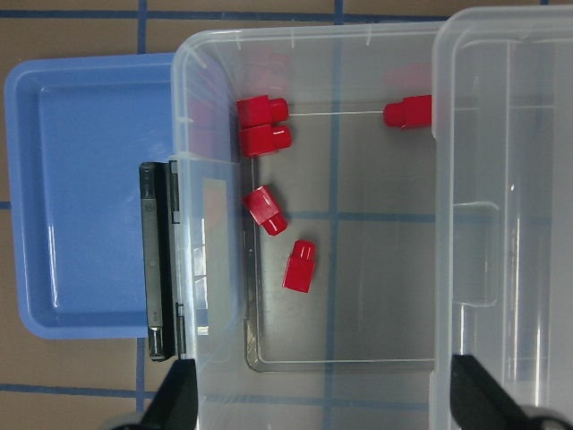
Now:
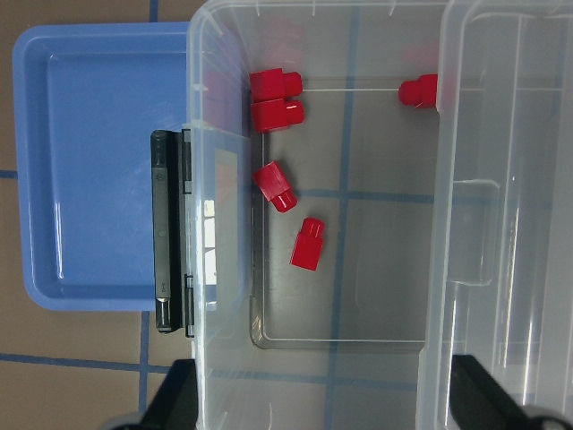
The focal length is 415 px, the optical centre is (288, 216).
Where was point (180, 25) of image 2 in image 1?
[167, 56]
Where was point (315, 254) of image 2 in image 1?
[307, 276]
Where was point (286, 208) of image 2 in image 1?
[276, 231]
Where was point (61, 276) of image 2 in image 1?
[56, 304]
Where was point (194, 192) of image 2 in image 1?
[183, 222]
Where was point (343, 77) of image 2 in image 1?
[328, 101]
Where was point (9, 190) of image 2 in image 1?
[2, 221]
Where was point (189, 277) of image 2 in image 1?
[180, 305]
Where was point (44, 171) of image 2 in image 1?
[37, 201]
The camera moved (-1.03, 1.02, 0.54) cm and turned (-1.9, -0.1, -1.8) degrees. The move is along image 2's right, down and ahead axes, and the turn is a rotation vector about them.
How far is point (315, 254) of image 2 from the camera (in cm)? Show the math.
In image 1: (307, 276)
Lens distortion: small
Without the rotation = (307, 276) rotated by (1.9, 0.1, 1.8) degrees = (306, 263)
Shift in x = 306 - 315 = -9 px, too small to triangulate
Depth ≈ 46.6 cm
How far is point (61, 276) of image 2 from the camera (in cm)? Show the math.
In image 1: (56, 304)
Lens distortion: small
Without the rotation = (56, 304) rotated by (1.9, 0.1, 1.8) degrees = (56, 282)
Shift in y = 282 - 276 = 6 px, too small to triangulate
Depth ≈ 51.1 cm
